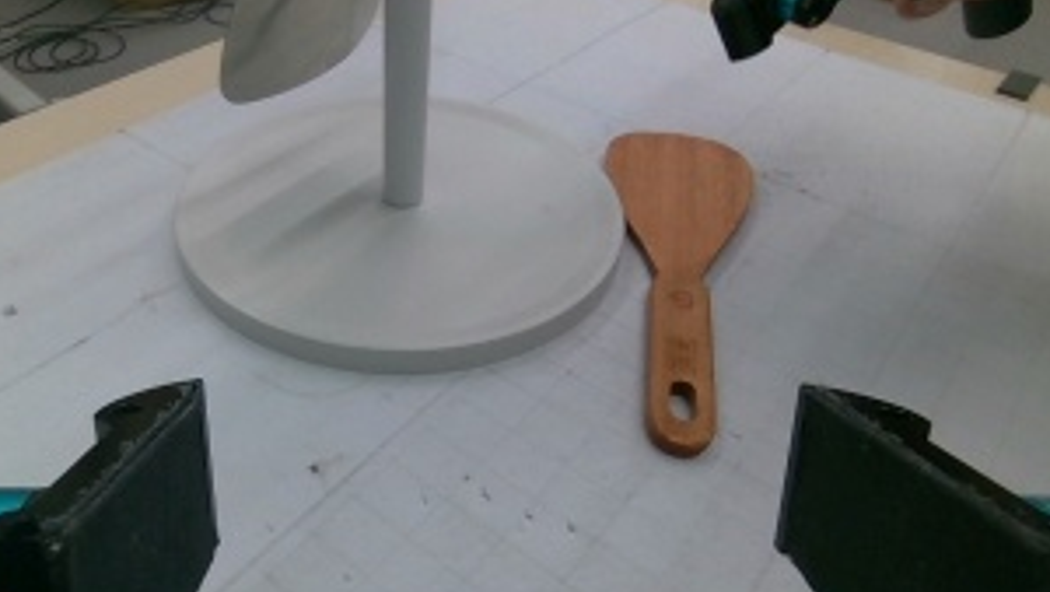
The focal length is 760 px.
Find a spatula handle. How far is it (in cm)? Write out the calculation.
Position in the image: (677, 390)
Edges: (649, 366), (712, 366)
Span in the image = 712 - 649 = 63 px
True span ≈ 2.4 cm
Depth = focal length × true span / span in the image = 760 × 2.4 / 63 = 29.0 cm
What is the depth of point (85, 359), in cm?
29.6
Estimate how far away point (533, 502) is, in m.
0.258
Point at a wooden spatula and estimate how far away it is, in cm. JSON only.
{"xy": [684, 180], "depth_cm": 38.5}
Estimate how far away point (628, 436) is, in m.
0.279
